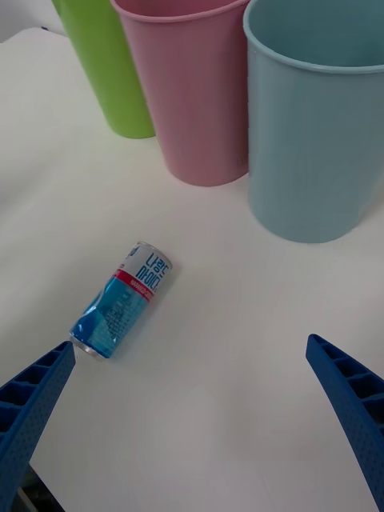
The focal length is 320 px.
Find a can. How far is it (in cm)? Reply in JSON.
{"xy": [107, 321], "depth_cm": 33.2}
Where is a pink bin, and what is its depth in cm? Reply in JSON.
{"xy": [192, 72], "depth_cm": 32.2}
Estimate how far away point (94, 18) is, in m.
0.40
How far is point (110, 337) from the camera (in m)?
0.33
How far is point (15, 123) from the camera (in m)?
0.62
